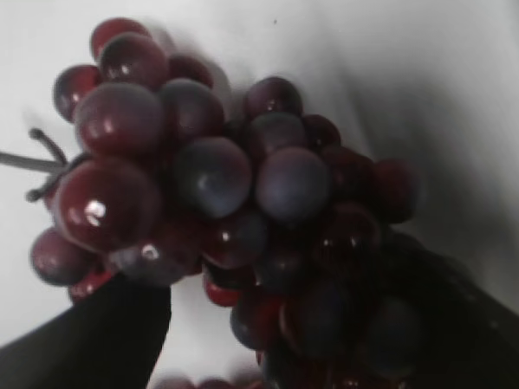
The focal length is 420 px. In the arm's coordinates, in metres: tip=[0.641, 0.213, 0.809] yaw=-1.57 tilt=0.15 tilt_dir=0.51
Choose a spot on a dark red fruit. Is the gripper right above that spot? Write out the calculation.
Dark red fruit: at (132, 59)
Spot straight below the gripper: (287, 283)
Offset right in the picture ≈ -0.043 m
Offset up in the picture ≈ 0.062 m
Picture right, in the arm's axes = (cos(yaw), sin(yaw)) = (cos(-1.57), sin(-1.57)) = (0.001, -1.000)
Picture up, in the arm's axes = (-sin(yaw), cos(yaw)) = (1.000, 0.001)
Move = offset right × picture right + offset up × picture up = -0.043 × (0.001, -1.000) + 0.062 × (1.000, 0.001) = (0.062, 0.043) m
Goal = tip + move = (0.641, 0.213) + (0.062, 0.043) = (0.703, 0.256) m
Length of the move = √(0.062² + 0.043²) = 0.075 m
Lined up (within 0.02 m)? 0.075 ≥ 0.02, so no
